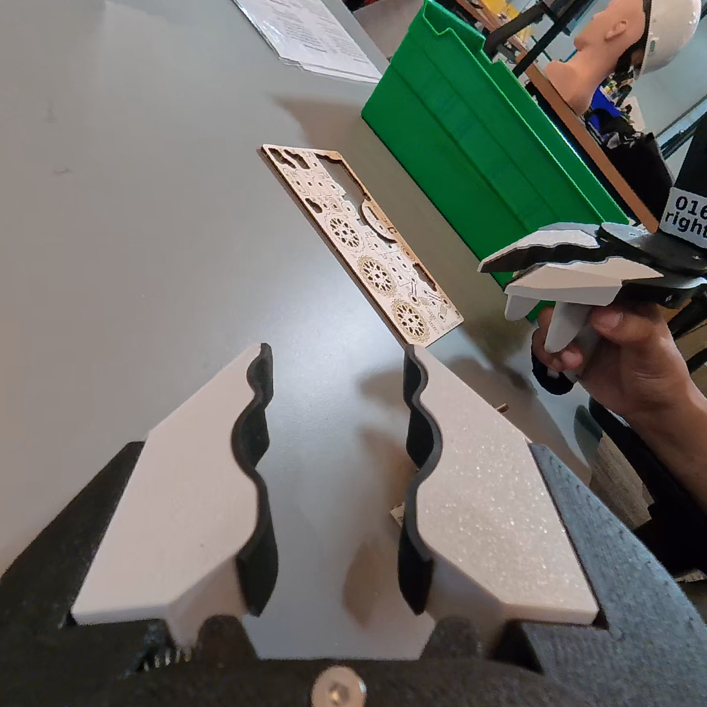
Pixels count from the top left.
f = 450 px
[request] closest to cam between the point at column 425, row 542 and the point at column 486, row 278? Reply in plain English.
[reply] Between the point at column 425, row 542 and the point at column 486, row 278, the one closer to the camera is the point at column 425, row 542.
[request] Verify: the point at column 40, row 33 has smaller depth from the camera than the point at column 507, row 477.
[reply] nope
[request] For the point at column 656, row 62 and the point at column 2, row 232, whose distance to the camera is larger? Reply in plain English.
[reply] Out of the point at column 656, row 62 and the point at column 2, row 232, the one further from the camera is the point at column 656, row 62.
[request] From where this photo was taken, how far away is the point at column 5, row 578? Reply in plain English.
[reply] Measured from the camera, the point at column 5, row 578 is 2.5 inches away.
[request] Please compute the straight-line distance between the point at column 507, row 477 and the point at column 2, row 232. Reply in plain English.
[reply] The real-world distance between the point at column 507, row 477 and the point at column 2, row 232 is approximately 7.0 inches.
